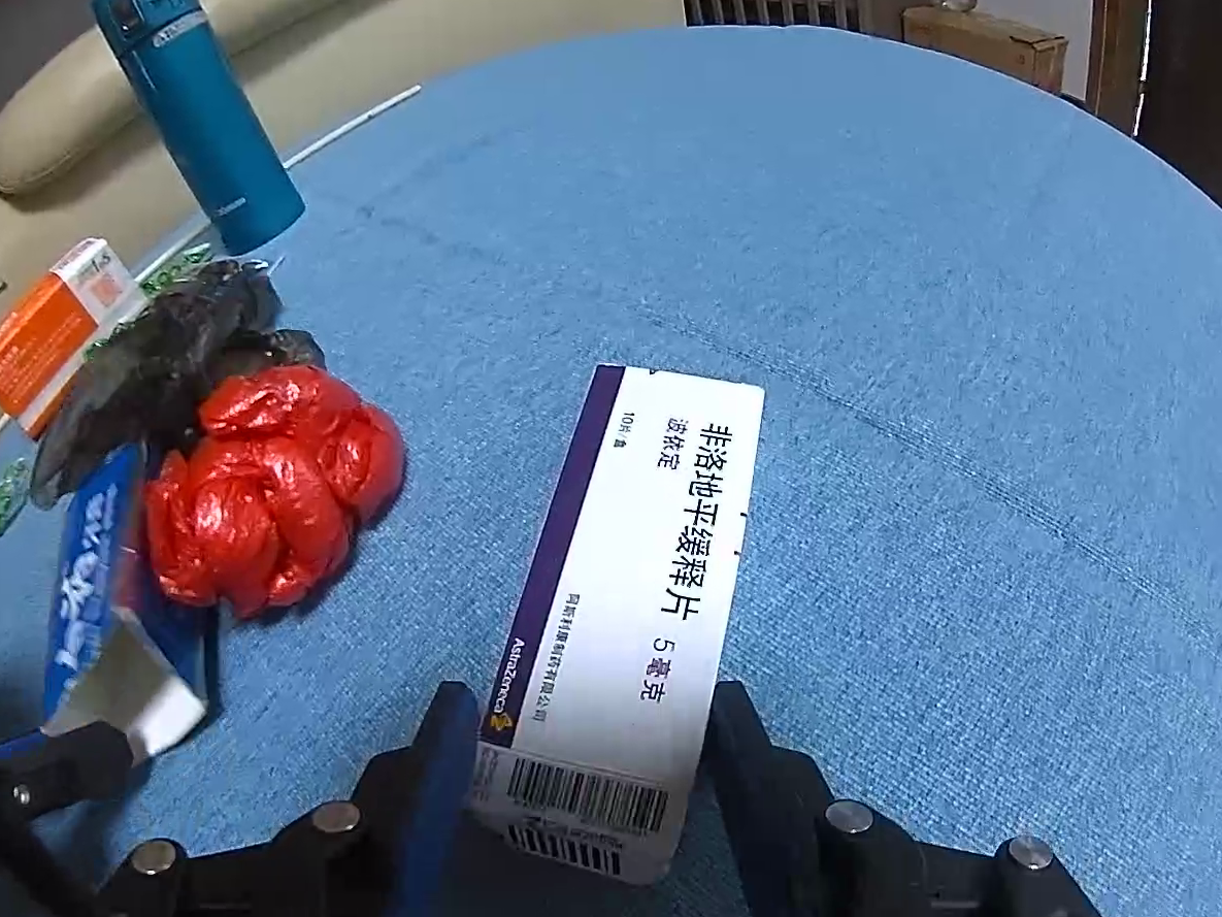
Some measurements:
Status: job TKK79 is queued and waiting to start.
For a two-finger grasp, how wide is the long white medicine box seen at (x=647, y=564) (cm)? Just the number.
4.3
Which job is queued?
The queued job is TKK79.
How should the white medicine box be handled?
Grip it gently by its sides so the carton isn't crushed.
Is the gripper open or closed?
Open, jaws apart
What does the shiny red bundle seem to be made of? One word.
Plastic
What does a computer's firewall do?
Filters network traffic
